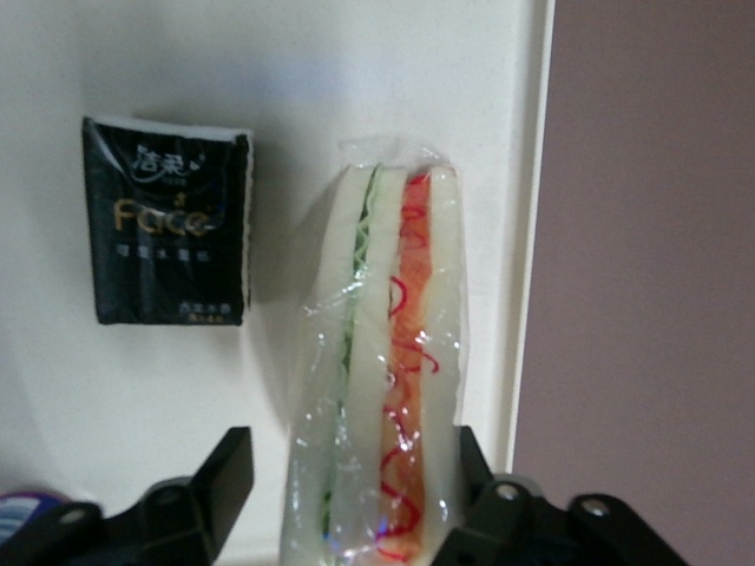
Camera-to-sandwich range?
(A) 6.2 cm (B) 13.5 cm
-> B
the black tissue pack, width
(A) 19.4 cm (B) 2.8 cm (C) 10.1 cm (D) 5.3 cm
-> D
